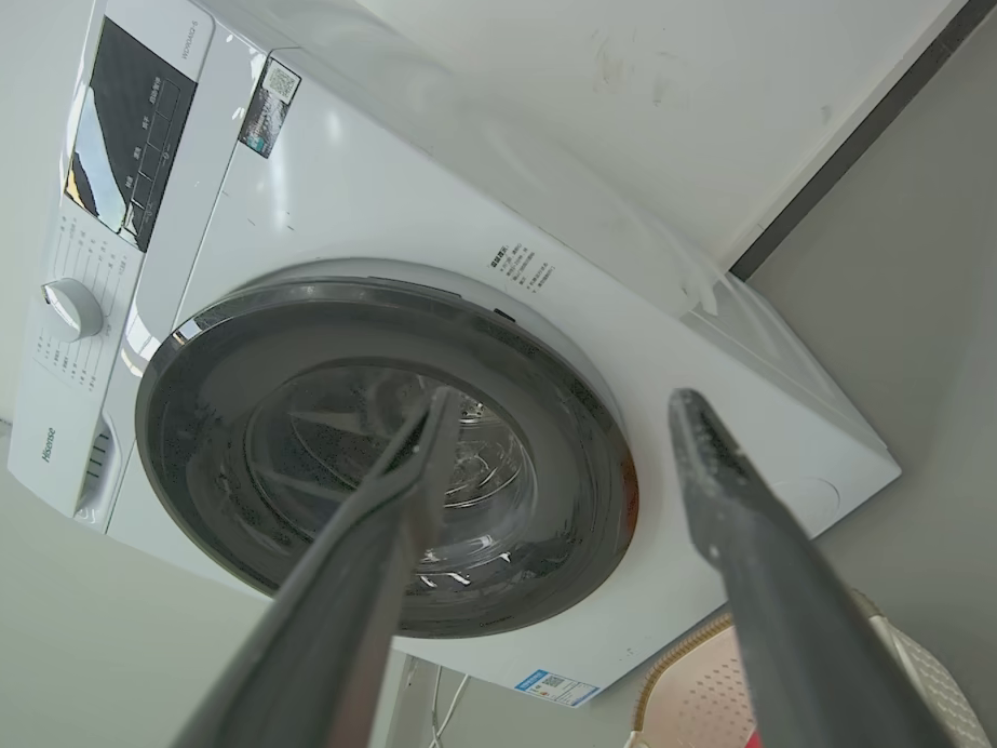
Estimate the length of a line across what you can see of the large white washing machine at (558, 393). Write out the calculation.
Physical size ~ 85.4 cm
Endpoints: (55, 203), (855, 506)
Size in pixels = sqrt((855 - 55)**2 + (506 - 203)**2) = 855 px
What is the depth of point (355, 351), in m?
0.458
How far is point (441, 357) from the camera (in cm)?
45.1
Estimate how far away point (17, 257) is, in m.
1.041
